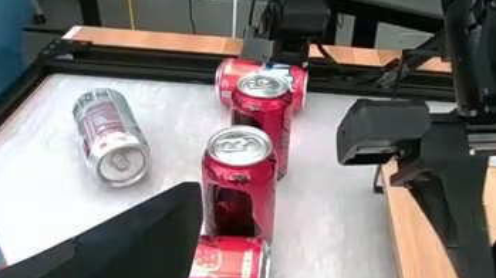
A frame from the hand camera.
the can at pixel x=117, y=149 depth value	47.4 centimetres
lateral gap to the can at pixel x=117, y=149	21.6 centimetres left
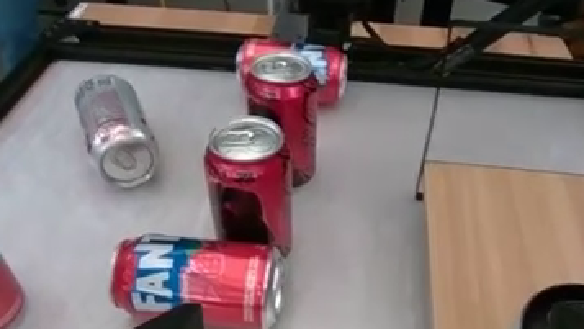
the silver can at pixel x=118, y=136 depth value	48.6 centimetres
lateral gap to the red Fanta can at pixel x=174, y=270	11.8 centimetres left
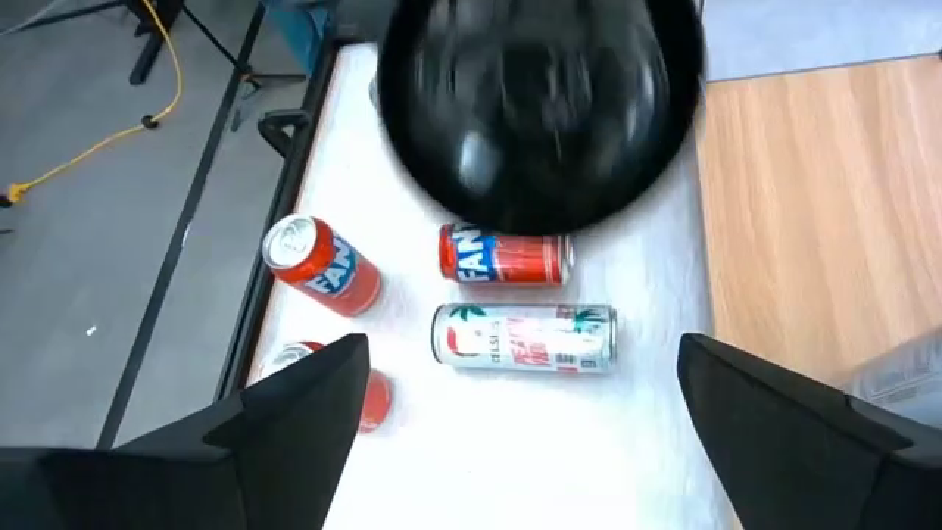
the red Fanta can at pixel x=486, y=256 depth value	43.0 centimetres
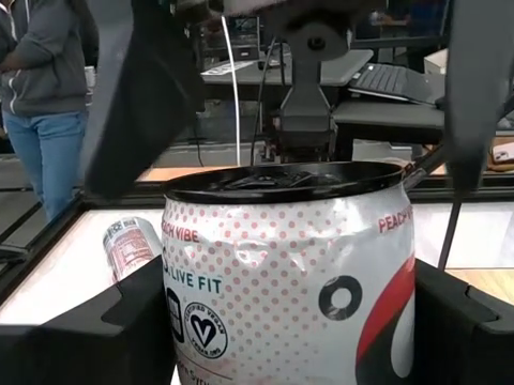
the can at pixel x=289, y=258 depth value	5.7 centimetres
